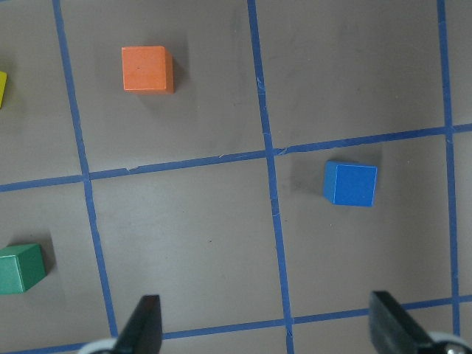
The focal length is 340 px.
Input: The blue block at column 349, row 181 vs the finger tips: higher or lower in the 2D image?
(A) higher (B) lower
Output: A
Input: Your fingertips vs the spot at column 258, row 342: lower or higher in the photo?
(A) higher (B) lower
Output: A
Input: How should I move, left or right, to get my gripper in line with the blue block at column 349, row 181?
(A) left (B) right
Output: B
